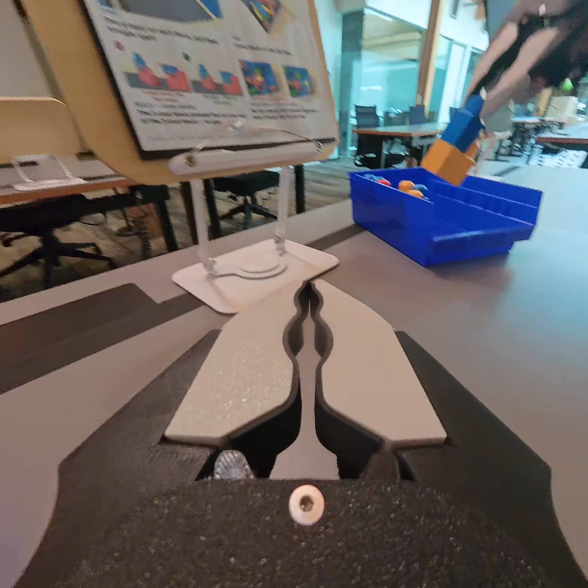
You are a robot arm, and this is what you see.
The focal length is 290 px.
Seen from the camera, the surface at (4,36) lies at a depth of 475.0 cm.
As far as I can tell, the surface at (276,467) is 20.1 cm from the camera.
Out of the surface at (26,327) and the surface at (487,431), closest to the camera is the surface at (487,431).
The surface at (25,72) has a depth from the camera of 500.7 cm.
The surface at (527,96) appears at a camera distance of 34.3 cm.
The range from the camera to the surface at (278,156) is 38.1 cm.
